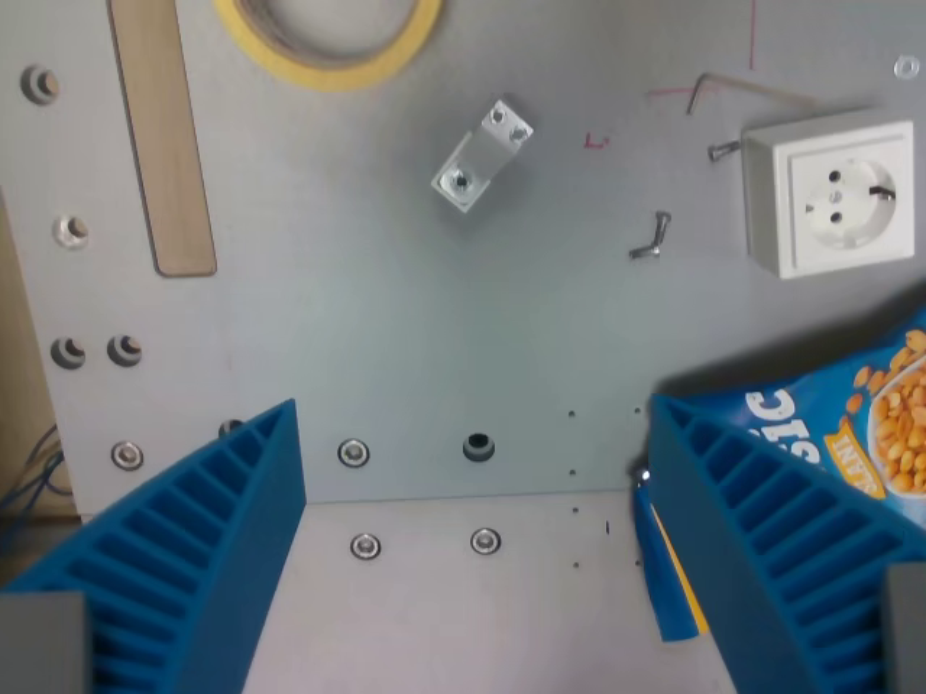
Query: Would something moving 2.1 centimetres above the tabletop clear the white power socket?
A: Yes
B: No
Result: B
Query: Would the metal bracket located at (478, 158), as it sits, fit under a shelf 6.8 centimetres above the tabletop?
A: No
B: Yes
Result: B
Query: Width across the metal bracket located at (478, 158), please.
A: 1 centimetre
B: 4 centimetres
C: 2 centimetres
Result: C
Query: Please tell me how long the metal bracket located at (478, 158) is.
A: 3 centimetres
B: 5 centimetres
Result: B
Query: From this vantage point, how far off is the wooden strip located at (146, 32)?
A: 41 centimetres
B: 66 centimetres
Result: A
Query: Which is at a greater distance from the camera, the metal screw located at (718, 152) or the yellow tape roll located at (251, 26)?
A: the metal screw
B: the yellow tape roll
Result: A
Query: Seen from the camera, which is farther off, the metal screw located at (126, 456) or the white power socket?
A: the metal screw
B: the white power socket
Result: A
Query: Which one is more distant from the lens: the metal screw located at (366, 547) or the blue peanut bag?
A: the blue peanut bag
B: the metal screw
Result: B
